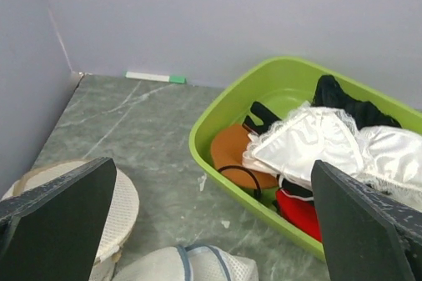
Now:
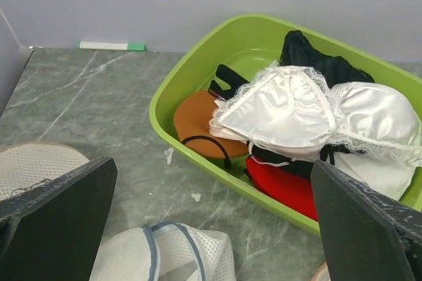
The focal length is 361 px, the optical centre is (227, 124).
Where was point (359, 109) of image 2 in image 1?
[386, 152]
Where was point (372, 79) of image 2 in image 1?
[399, 125]
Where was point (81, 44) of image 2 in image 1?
[127, 74]
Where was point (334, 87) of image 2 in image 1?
[362, 129]
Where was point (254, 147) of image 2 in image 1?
[284, 180]
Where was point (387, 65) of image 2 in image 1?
[414, 112]
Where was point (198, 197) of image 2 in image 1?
[227, 224]
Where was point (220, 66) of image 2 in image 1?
[255, 103]
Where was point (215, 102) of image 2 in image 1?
[249, 135]
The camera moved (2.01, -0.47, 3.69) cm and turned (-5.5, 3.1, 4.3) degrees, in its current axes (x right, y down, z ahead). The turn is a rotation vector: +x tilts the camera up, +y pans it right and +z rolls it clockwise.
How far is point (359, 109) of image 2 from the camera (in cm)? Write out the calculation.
Match in image 1: (386, 152)
Lens distortion: small
With the camera's turn undone = (386, 152) rotated by (5.5, -3.1, -4.3) degrees = (363, 106)
Parallax in x = 363 - 359 = 4 px, too small to triangulate
Depth by eye ≈ 45.1 cm
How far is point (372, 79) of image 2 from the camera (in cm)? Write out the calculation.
Match in image 1: (399, 125)
Lens distortion: small
With the camera's turn undone = (399, 125) rotated by (5.5, -3.1, -4.3) degrees = (375, 79)
Parallax in x = 375 - 372 = 3 px, too small to triangulate
Depth by eye ≈ 53.6 cm
